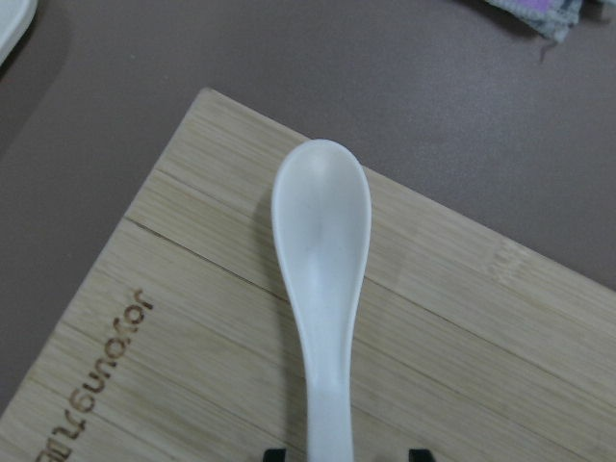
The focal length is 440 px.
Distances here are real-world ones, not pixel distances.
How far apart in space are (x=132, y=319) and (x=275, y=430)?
67 mm

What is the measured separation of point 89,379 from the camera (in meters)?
0.162

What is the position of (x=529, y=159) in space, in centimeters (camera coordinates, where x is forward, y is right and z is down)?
(20.2, 10.0, -3.2)

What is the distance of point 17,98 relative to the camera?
196mm

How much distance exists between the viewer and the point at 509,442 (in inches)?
6.49

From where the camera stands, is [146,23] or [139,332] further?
[146,23]

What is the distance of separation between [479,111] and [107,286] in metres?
0.177

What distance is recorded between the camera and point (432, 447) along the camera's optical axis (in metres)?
0.163

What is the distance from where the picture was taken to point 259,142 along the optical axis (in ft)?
0.593

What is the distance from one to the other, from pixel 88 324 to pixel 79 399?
27 mm

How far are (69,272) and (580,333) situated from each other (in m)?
0.207

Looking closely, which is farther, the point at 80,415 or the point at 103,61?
the point at 103,61

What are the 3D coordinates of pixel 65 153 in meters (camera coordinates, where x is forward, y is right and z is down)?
(0.193, -0.106, -0.033)

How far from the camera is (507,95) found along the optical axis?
208 millimetres

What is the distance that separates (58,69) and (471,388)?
0.723ft

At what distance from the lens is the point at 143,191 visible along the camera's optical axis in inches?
6.89

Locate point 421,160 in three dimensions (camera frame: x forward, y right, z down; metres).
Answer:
(0.200, 0.050, -0.031)

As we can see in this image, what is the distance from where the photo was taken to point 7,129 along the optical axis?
19.4 cm

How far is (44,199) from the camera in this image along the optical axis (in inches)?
7.44

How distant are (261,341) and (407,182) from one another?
9.3 centimetres

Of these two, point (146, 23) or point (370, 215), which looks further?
point (146, 23)
